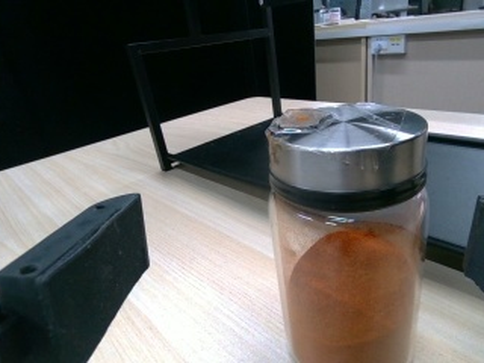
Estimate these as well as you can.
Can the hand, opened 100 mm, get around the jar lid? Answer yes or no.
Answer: Yes.
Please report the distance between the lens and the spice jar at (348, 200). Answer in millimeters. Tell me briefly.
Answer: The spice jar at (348, 200) sits about 114 mm away.
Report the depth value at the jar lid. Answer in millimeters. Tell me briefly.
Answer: Its depth is about 108 mm.
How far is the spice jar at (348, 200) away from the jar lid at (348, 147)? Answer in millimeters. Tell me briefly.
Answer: It comes to 19 mm.
